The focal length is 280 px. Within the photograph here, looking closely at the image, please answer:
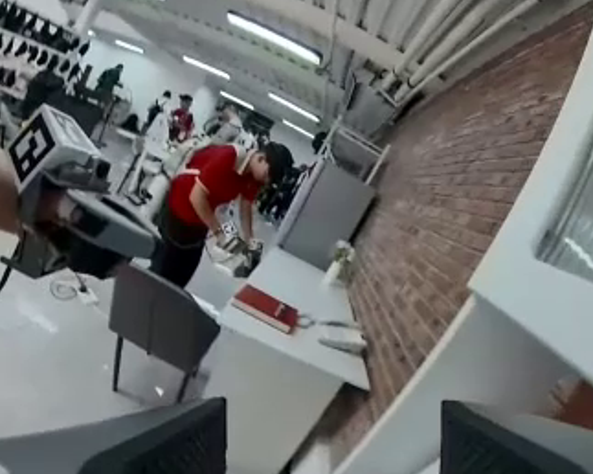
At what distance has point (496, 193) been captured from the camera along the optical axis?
2.564 feet

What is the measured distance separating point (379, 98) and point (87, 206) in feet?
11.280

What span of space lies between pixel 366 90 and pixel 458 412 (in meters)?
3.663

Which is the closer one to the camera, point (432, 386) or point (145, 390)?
point (432, 386)

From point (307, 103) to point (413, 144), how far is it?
9.740 ft

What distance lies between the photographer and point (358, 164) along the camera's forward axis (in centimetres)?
313.8

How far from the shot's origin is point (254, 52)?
419.9 centimetres

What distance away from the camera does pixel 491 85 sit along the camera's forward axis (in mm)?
1186

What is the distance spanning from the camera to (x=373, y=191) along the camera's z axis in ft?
7.460

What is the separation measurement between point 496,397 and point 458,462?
0.361m

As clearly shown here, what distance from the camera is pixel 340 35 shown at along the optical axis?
2.458 metres

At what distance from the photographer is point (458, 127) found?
4.507ft

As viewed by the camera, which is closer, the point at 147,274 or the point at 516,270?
the point at 516,270

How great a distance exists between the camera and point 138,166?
3349 millimetres

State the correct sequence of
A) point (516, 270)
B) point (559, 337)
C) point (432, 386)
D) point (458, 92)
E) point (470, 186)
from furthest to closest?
point (458, 92), point (470, 186), point (432, 386), point (516, 270), point (559, 337)

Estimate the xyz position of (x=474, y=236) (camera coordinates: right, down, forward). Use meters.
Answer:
(0.581, -0.014, 0.798)

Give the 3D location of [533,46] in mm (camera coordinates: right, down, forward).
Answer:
(1064, -943, 903)

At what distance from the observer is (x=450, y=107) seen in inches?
65.18

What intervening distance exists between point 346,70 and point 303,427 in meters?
3.962

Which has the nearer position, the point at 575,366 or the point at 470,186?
the point at 575,366

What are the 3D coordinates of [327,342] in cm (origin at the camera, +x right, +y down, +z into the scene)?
(12.1, 42.8, 106.5)

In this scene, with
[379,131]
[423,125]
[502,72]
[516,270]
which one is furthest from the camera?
[379,131]

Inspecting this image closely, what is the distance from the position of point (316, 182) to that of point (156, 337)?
1714 mm
